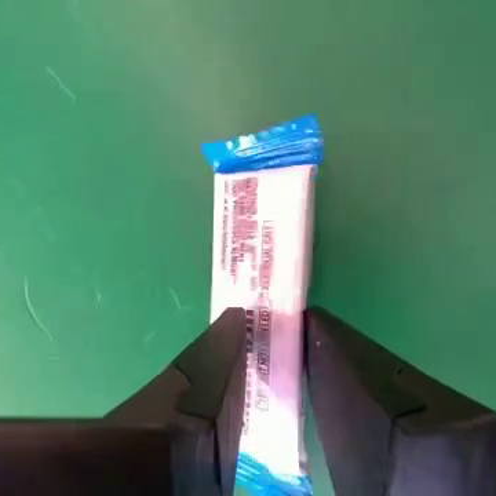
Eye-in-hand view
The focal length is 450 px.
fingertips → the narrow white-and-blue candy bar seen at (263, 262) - 0.017 m.
